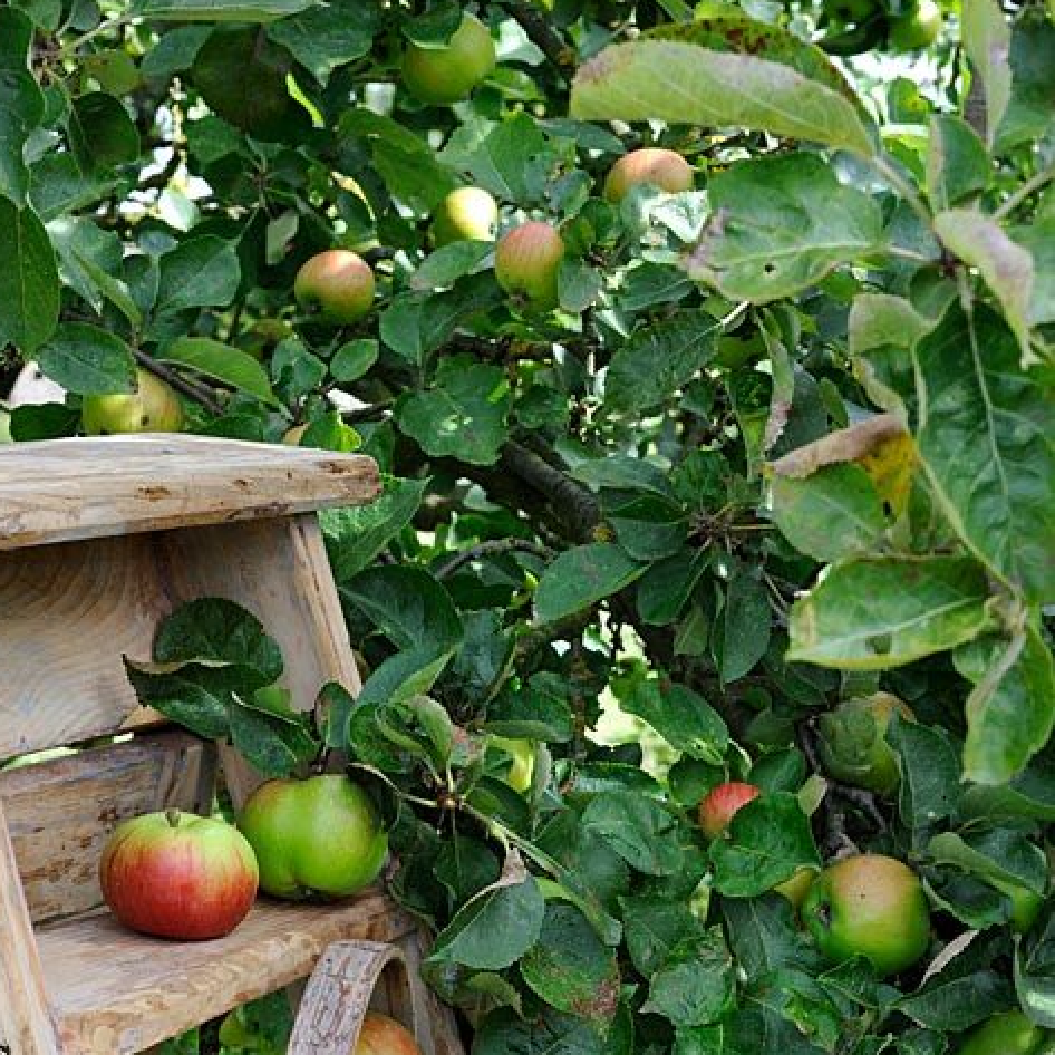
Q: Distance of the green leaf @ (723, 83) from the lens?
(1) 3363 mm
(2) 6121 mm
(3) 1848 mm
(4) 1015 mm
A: (4) 1015 mm
